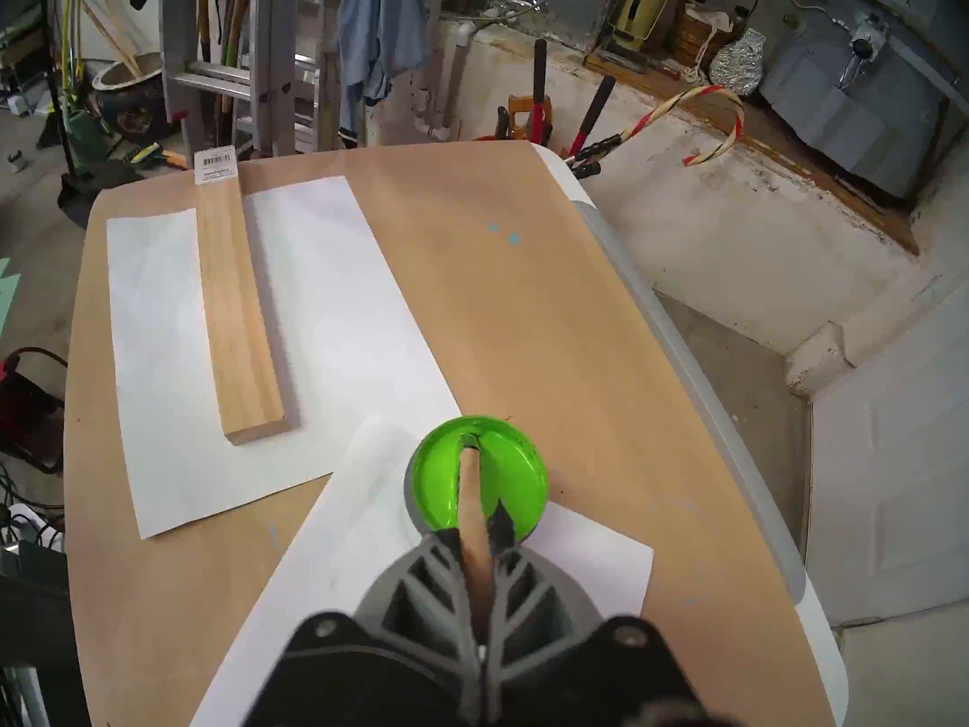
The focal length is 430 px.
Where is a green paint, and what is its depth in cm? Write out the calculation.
Pixel: (513, 477)
Opposite edges: (412, 468), (547, 483)
Size in the image = sqrt((547 - 412)^2 + (483 - 468)^2) = 136 px
True size ≈ 6.8 cm
Depth = focal length * true size / size in the image = 430 * 6.8 / 136 = 21.5 cm
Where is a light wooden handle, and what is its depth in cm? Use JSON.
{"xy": [470, 510], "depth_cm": 13.0}
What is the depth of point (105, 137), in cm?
143.8
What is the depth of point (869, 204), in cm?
104.1
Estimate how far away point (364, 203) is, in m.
0.38
